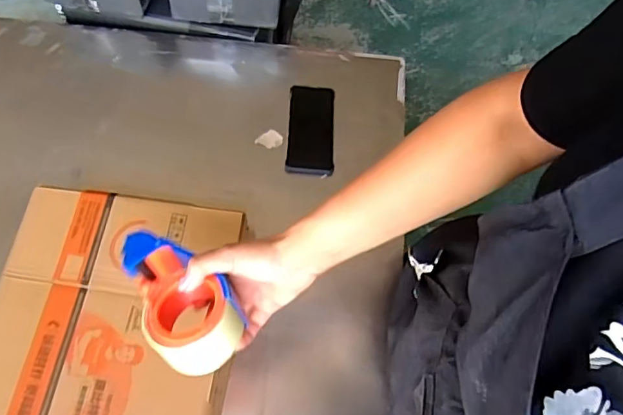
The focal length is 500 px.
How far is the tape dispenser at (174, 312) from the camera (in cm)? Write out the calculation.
Edges: (141, 229), (202, 377)
Actual size ≈ 15.8 cm
Size in the image = √((202 - 141)² + (377 - 229)²) = 160 px
Distance from the camera = focal length · actual size / size in the image = 500 · 15.8 / 160 = 49.4 cm
